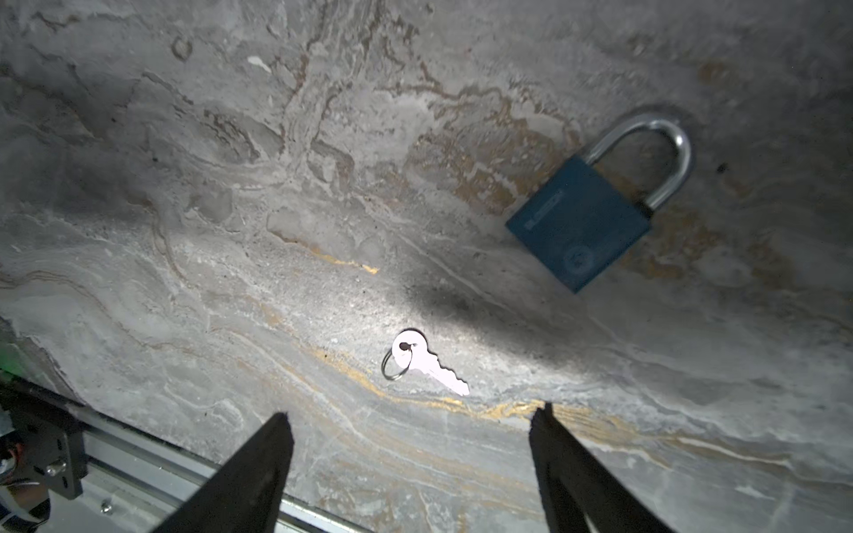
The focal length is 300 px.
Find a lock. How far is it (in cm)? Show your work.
Pixel: (581, 225)
Edges: (574, 155), (649, 230)
Size in pixels = √((649 − 574)² + (230 − 155)²) = 106 px
True size ≈ 3.6 cm
Distance = focal length × true size / size in pixels = 300 × 3.6 / 106 = 10.2 cm
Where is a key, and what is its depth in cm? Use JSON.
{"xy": [427, 362], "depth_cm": 15.1}
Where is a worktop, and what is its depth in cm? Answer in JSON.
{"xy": [185, 231], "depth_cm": 18.2}
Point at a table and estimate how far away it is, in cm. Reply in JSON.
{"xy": [185, 276], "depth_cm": 18.9}
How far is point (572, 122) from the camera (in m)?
0.116
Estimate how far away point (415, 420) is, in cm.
15.9
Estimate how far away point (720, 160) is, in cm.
10.5
